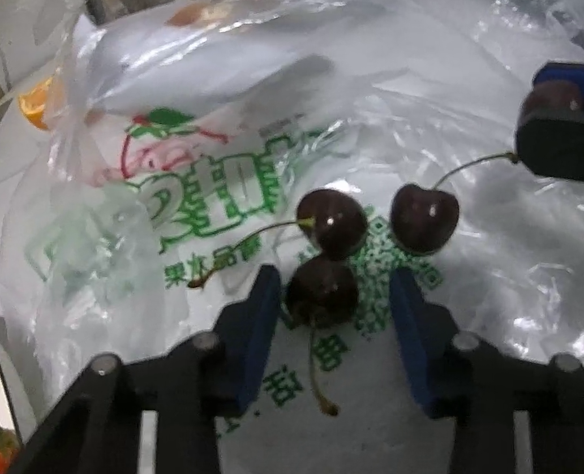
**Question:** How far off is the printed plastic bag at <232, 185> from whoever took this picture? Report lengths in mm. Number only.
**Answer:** 169

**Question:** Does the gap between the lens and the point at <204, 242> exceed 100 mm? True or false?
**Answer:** true

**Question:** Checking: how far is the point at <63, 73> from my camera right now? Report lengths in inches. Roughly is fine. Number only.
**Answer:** 4

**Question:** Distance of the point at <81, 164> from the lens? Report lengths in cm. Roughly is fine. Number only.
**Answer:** 11

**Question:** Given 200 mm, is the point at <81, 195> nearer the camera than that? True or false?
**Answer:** true

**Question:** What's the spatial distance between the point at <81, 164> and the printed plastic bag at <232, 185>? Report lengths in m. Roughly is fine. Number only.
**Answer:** 0.08

